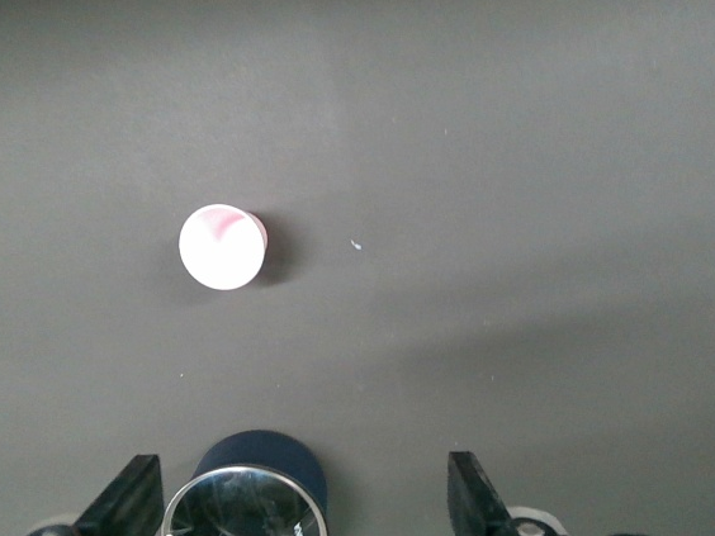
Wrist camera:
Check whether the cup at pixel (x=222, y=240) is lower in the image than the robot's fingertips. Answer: No.
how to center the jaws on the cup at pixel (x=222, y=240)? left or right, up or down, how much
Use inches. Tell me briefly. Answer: Move 3.9 in to the left and 3.6 in up.
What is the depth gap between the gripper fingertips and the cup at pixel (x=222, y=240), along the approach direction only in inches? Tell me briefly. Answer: I'd say 12.1 in.
